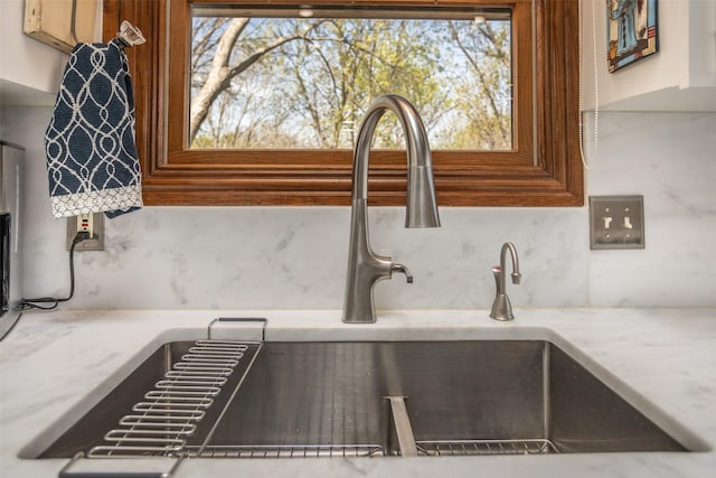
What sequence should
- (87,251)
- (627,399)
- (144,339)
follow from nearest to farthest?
(627,399) < (144,339) < (87,251)

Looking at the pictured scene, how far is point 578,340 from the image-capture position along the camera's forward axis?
2.66ft

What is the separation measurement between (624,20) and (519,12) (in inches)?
10.9

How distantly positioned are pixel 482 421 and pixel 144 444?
570mm

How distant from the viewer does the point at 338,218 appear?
1054 millimetres

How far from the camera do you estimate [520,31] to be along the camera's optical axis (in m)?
1.11

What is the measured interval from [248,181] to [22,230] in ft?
1.61

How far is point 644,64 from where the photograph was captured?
853mm

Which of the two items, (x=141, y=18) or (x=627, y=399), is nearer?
(x=627, y=399)

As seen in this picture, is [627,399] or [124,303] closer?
[627,399]

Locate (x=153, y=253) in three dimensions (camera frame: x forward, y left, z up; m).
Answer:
(1.04, 0.45, -0.03)

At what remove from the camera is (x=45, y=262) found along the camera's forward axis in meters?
1.03

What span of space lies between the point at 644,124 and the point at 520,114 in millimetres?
271

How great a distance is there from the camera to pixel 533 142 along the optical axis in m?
1.10

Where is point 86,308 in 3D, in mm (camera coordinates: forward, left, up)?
(1035, 589, -151)

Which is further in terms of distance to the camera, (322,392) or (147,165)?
(147,165)

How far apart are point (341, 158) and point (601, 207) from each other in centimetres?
59

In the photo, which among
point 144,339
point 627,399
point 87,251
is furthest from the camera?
point 87,251

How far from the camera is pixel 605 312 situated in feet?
3.34

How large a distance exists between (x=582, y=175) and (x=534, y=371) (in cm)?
46

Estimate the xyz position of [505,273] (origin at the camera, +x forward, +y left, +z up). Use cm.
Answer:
(97, -30, -7)

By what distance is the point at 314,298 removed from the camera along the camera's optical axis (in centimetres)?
105

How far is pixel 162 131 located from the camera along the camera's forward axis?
1.07 meters
